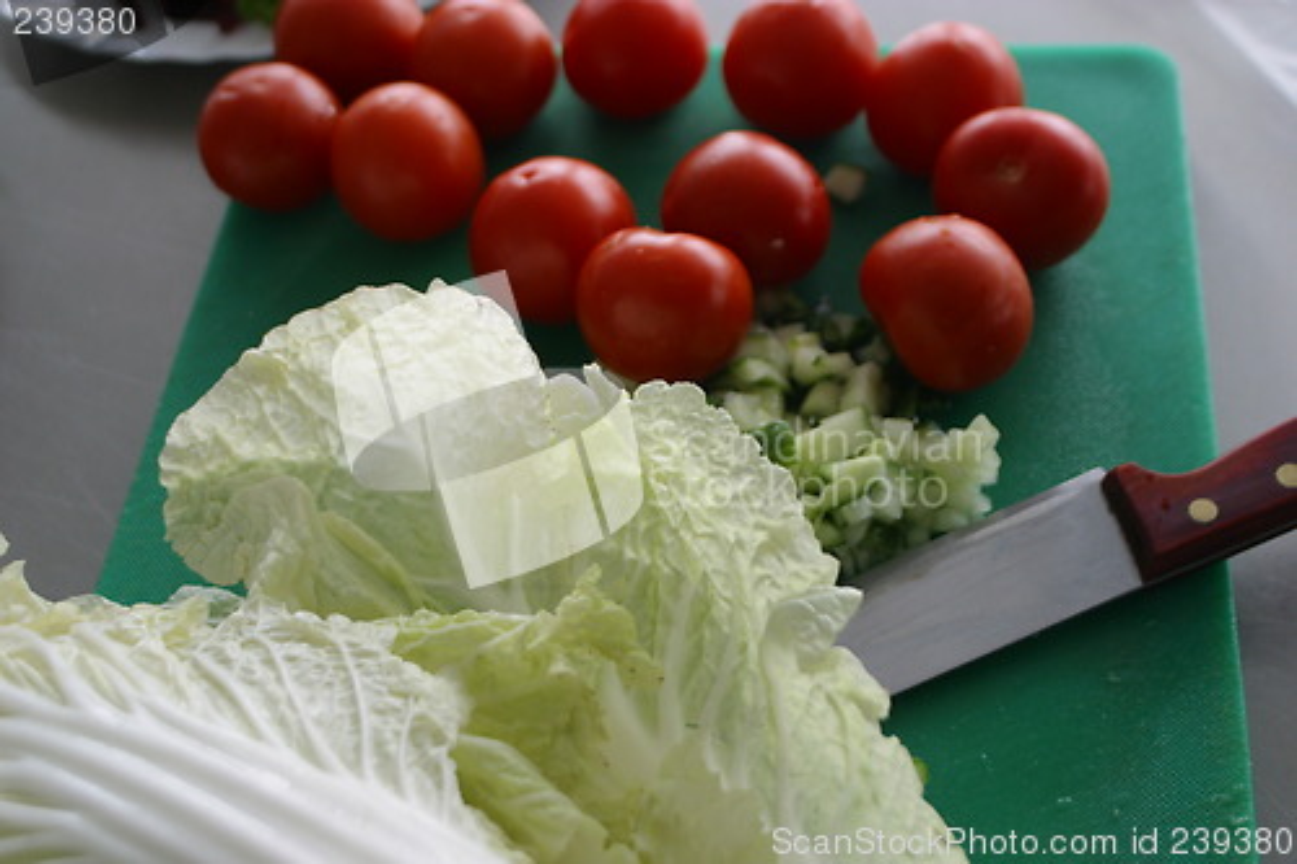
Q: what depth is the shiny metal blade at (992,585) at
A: about 60.0 centimetres
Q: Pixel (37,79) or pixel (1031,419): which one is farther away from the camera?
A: pixel (37,79)
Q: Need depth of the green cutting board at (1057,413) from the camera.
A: about 65.8 centimetres
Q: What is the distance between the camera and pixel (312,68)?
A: about 73.7 centimetres
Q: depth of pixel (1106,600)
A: about 60.1 centimetres
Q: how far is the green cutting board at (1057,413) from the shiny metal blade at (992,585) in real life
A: about 8.0 centimetres
